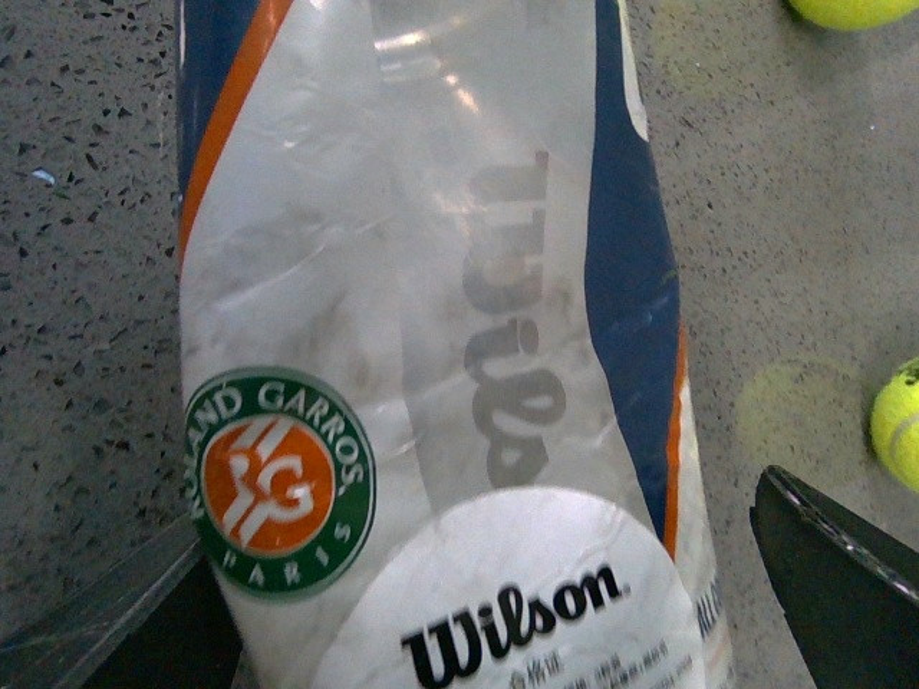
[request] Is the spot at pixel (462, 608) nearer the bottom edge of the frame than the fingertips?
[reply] Yes.
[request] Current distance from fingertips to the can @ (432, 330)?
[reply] Something like 0.039 meters.
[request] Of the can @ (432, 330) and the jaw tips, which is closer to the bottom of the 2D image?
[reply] The jaw tips are closer to the bottom edge than the can @ (432, 330).
